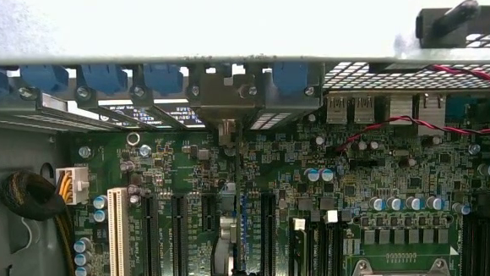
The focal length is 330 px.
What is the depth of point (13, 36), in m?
0.077
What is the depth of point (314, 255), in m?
0.233
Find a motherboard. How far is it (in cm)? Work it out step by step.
Location: (349, 223)
Endpoints: (72, 209), (470, 229)
Size in pixels = √((470 − 72)² + (229 − 209)²) = 399 px
Actual size ≈ 28.0 cm
Distance from the camera = focal length × actual size ÷ size in pixels = 330 × 28.0 ÷ 399 = 23.2 cm
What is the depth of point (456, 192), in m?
0.233
